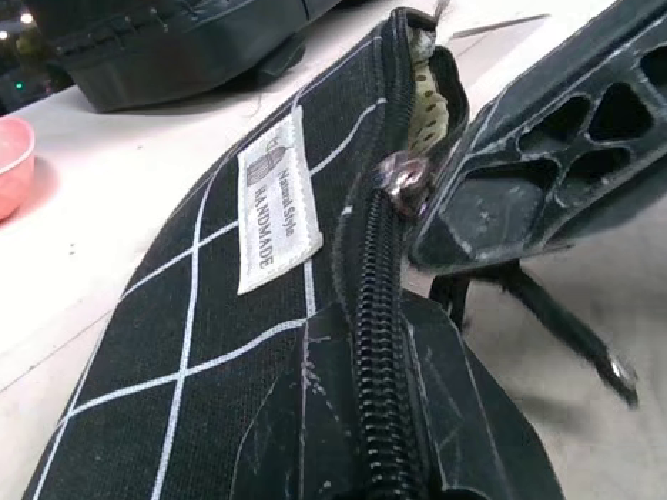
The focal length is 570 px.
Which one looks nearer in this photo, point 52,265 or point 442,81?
point 442,81

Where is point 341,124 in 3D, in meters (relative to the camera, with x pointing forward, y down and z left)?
(0.139, -0.030, -0.002)

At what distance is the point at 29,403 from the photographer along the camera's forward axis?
171mm

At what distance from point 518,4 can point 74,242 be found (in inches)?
13.49

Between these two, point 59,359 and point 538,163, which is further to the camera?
point 59,359

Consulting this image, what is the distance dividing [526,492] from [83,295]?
0.204 metres

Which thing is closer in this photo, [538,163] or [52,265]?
[538,163]

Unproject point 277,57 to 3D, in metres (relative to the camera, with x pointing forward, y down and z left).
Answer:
(0.402, -0.134, 0.040)

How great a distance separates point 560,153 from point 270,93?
33.9 centimetres

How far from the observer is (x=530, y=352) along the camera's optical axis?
14.0 centimetres

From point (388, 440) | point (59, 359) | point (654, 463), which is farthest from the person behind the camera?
point (59, 359)

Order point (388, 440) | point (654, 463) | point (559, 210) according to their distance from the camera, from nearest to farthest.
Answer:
point (388, 440) → point (559, 210) → point (654, 463)

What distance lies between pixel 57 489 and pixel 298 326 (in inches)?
2.77

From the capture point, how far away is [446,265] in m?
0.087

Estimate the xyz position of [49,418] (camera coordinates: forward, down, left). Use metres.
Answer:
(0.162, 0.051, 0.085)

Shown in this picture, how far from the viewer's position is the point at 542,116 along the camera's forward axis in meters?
0.081

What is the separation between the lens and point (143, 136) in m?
0.387

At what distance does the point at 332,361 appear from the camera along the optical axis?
71mm

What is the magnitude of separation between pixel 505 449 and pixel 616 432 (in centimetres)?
7.0

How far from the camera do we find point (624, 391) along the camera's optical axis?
125 mm

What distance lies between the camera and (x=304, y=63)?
0.432 metres

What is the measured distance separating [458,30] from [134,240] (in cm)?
27.3

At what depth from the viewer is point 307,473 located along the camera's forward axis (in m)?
0.059
